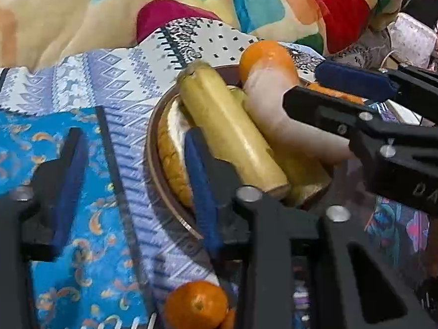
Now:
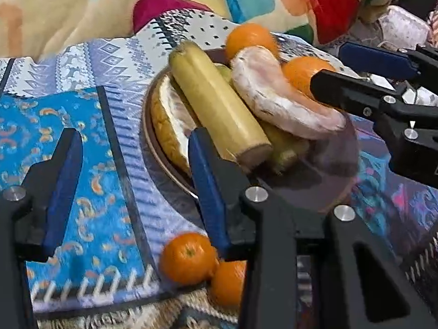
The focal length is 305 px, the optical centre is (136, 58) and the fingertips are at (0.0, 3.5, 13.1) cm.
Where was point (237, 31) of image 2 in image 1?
[251, 49]
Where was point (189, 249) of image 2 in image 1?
[198, 302]
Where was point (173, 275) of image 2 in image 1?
[180, 326]
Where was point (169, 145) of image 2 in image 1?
[178, 183]
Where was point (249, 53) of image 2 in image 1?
[266, 73]
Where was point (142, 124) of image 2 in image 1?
[146, 153]
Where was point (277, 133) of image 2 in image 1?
[297, 166]
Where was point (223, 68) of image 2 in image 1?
[236, 90]
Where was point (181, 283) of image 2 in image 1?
out of view
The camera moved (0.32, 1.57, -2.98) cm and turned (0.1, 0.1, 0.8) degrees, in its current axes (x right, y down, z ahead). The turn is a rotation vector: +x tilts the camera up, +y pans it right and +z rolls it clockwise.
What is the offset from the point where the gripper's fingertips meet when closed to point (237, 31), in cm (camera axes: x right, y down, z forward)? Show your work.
Match in image 1: (251, 49)
Lens distortion: small
With the camera's turn undone = (251, 49) rotated by (-0.1, -0.1, -0.8) degrees = (250, 48)
Parallax in y = 48 − 31 = 17 px
Pixels from centre = 48 − 58 = -10 px
Depth = (focal length × move down − pixels from centre × move ahead) ÷ parallax = (305 × 1.57 − (-10) × (-2.98)) ÷ 17 = (478.85 − 29.8) ÷ 17 = 449.05 ÷ 17 = 26.4 cm
Right of the camera ≈ 9.1 cm
Down from the camera ≈ -2.4 cm
Offset = (right, down, depth) − fingertips = (9.1, -2.4, 26.4) − (0.0, 3.5, 13.1) = (9.1, -5.9, 13.3) cm
Between the fingers? no
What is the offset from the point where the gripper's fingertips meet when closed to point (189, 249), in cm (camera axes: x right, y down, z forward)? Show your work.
Match in image 1: (198, 302)
Lens distortion: too large to triangulate
Depth ≈ 14.4 cm
Right of the camera ≈ 3.0 cm
Down from the camera ≈ 10.6 cm
Offset = (right, down, depth) − fingertips = (3.0, 10.6, 14.4) − (0.0, 3.5, 13.1) = (3.0, 7.1, 1.3) cm
Between the fingers? no
